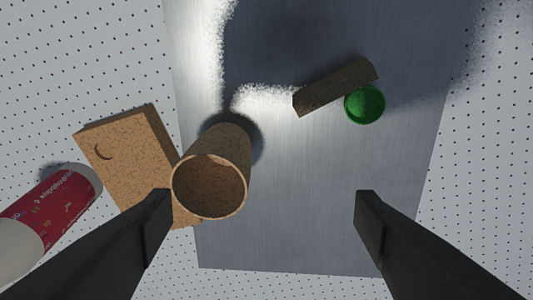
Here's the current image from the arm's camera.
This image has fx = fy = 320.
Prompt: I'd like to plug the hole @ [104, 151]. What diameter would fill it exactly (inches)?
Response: 0.7 inches

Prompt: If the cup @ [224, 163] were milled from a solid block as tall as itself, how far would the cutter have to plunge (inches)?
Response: 2.8 inches

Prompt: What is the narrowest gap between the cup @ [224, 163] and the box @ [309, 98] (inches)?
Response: 2.0 inches

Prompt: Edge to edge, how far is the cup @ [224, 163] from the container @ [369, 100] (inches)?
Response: 3.4 inches

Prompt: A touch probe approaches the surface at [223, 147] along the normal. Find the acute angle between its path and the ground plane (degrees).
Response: 2 deg

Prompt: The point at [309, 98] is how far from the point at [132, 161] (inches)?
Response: 6.7 inches

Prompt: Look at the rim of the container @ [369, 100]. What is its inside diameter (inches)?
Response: 1.2 inches

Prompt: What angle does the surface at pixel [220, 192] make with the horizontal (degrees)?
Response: 86 deg

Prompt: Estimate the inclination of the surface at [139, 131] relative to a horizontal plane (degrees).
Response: 0 deg

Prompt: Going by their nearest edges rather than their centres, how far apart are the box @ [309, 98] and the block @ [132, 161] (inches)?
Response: 4.8 inches

